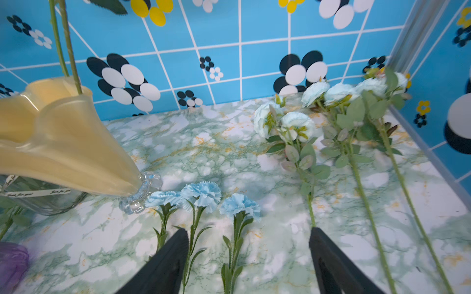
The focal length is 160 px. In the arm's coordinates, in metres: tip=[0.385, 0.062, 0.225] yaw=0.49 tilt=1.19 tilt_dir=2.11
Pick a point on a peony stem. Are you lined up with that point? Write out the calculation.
Peony stem: at (385, 137)
Going straight down, the gripper lands at: (262, 276)
Error right in the image ≈ 0.270 m
Error up in the image ≈ 0.213 m
Image right, in the arm's axes = (cos(yaw), sin(yaw)) = (cos(0.49), sin(0.49)) = (0.882, 0.471)
Image up, in the arm's axes = (-sin(yaw), cos(yaw)) = (-0.471, 0.882)
Move = error right · image right + error up · image up = 0.270 · (0.882, 0.471) + 0.213 · (-0.471, 0.882) = (0.138, 0.315) m
Target = tip + move = (0.385, 0.062) + (0.138, 0.315) = (0.523, 0.377) m
Distance to move = √(0.138² + 0.315²) = 0.344 m
Lined up (within 0.02 m)? 0.344 ≥ 0.02, so no
